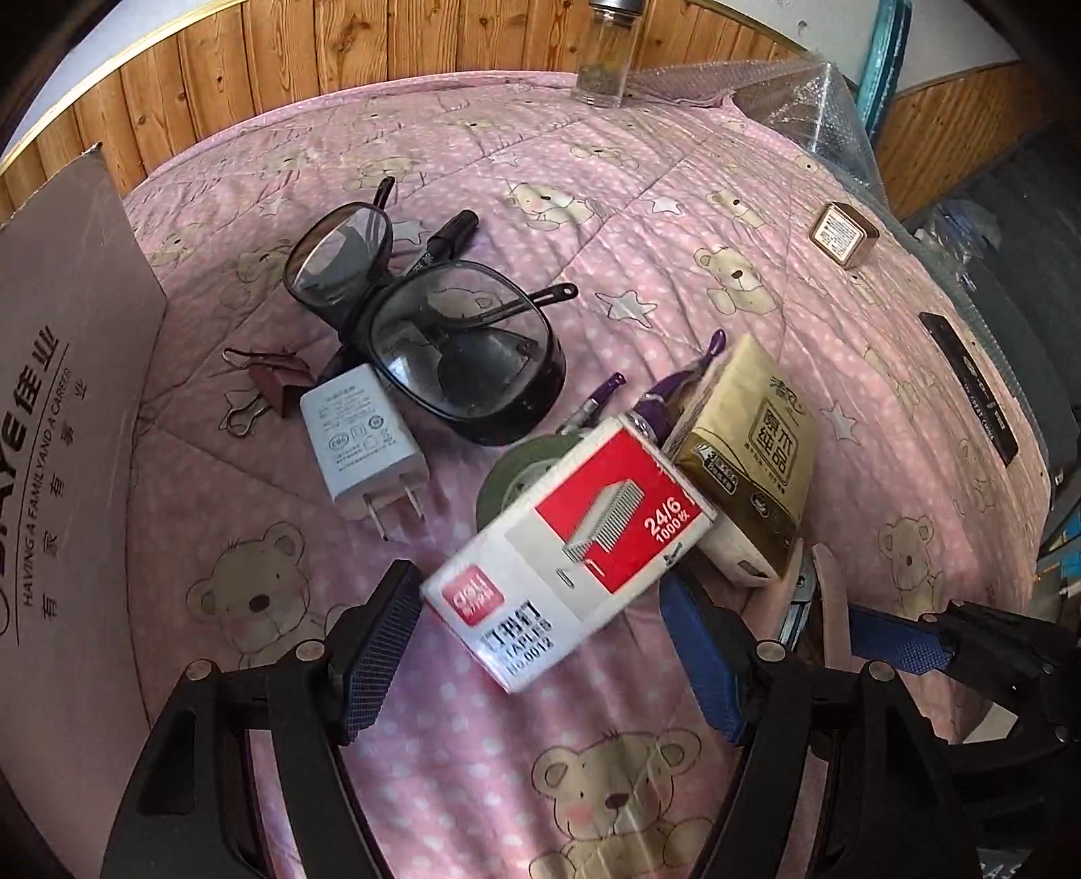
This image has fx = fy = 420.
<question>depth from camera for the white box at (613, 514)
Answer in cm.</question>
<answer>Around 10.1 cm.</answer>
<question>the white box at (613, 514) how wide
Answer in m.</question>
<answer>My estimate is 0.039 m.</answer>
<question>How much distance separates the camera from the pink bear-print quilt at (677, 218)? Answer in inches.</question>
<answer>That's 9.4 in.</answer>
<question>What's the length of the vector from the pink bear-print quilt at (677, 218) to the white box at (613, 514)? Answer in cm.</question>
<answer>Roughly 23.8 cm.</answer>
